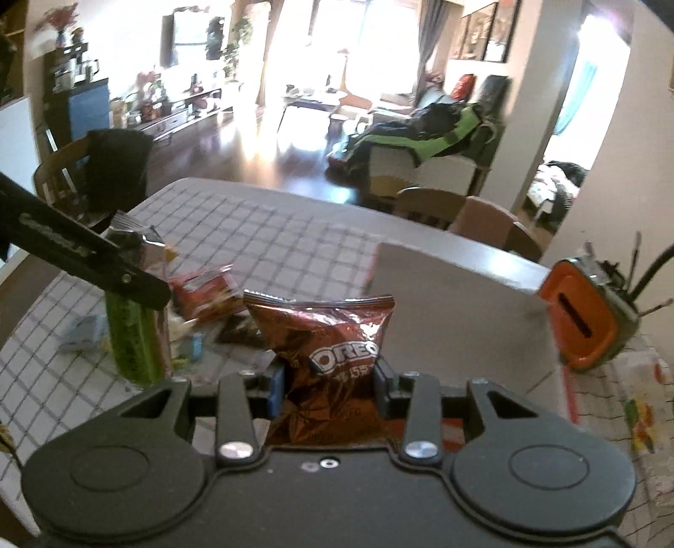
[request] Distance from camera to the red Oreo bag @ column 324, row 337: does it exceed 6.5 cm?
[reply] Yep.
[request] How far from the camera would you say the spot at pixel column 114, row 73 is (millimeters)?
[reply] 1746 mm.
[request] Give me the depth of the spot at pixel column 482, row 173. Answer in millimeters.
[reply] 1825 mm.
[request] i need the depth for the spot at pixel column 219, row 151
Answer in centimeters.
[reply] 276.3 cm.
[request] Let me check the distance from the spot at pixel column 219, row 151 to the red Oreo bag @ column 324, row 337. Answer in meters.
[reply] 3.175 m.
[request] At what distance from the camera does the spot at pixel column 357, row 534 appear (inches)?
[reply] 1.5 in.
